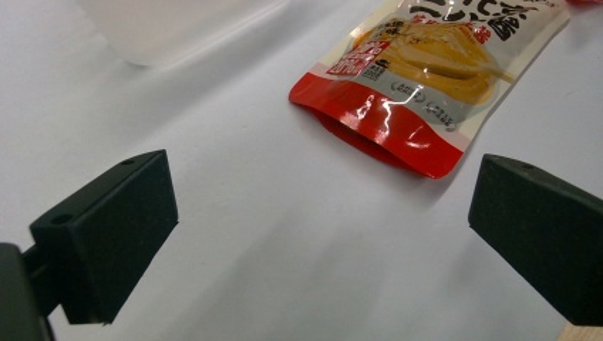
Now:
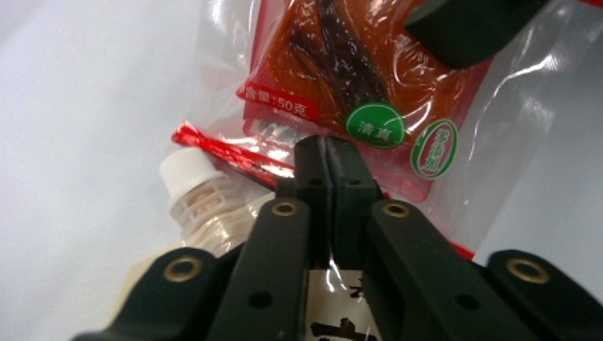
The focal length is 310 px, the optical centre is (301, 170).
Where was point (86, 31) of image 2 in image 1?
out of view
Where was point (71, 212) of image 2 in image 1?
out of view
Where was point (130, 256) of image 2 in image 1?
out of view
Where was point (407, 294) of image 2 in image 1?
on the gripper
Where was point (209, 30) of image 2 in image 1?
out of view
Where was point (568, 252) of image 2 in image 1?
out of view
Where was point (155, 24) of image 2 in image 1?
out of view
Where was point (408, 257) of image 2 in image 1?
on the gripper
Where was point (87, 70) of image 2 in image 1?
out of view
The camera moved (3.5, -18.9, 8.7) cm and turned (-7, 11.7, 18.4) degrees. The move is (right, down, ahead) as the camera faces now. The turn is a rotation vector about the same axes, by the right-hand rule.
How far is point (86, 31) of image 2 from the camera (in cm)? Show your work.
Same point in image 1: out of view, so can't triangulate
Depth ≈ 15.1 cm
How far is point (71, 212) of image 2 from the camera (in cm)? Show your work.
Same point in image 1: out of view, so can't triangulate
Depth ≈ 11.8 cm
